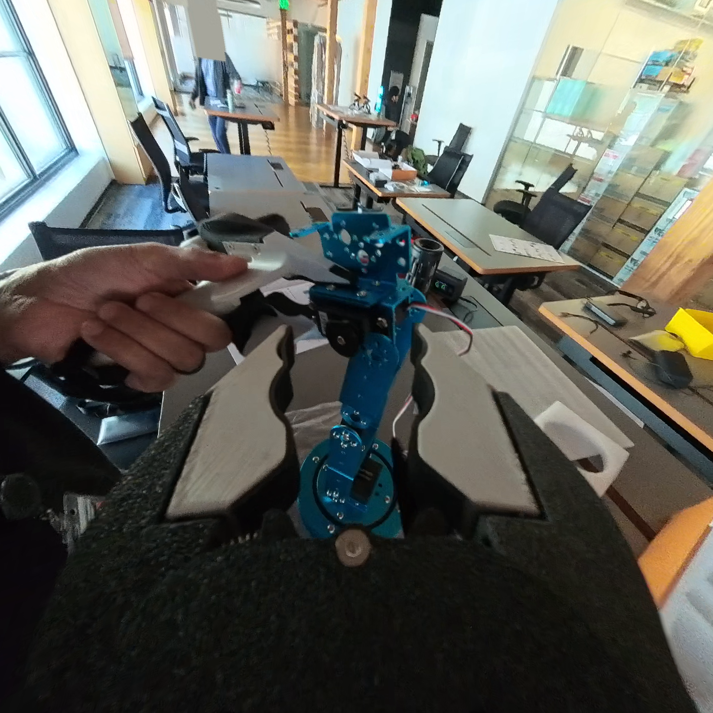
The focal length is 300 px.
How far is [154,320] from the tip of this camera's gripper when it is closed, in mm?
129

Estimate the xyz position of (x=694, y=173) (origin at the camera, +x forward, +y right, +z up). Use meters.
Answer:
(2.864, 3.240, 1.751)

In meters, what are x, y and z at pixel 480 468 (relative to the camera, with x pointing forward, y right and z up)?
(0.069, 0.029, -0.026)

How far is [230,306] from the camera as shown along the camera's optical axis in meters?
0.212

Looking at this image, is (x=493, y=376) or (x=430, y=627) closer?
(x=430, y=627)

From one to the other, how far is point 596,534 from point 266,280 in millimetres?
171

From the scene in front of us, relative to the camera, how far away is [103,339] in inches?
6.92

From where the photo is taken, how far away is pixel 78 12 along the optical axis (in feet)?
9.712

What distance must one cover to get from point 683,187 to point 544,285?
57.87 inches

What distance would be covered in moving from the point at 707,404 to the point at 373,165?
301.6cm

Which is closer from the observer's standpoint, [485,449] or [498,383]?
[485,449]

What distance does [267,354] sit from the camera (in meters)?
0.109

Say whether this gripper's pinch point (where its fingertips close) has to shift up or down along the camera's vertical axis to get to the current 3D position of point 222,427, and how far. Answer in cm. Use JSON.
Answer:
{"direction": "down", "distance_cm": 3.4}

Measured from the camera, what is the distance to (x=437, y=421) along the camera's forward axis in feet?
0.267

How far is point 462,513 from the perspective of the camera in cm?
6.4

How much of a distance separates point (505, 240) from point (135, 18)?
252.25 inches

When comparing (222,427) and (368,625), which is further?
(222,427)

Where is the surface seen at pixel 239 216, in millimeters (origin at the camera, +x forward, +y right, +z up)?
(195, -76, 91)

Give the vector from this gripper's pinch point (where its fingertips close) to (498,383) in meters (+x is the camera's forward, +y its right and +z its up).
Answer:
(0.402, 0.263, -0.066)

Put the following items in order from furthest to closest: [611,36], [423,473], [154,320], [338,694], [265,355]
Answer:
[611,36] > [154,320] > [265,355] > [423,473] > [338,694]

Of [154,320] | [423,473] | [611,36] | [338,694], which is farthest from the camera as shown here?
[611,36]

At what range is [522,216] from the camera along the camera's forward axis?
360.7cm

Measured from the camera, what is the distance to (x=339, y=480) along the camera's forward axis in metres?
0.266

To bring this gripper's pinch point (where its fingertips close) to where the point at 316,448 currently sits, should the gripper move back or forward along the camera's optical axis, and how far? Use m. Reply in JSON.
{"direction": "forward", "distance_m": 0.189}

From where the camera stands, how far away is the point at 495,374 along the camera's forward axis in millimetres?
571

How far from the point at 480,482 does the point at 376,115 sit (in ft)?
16.628

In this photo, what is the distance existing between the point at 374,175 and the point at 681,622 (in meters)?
3.336
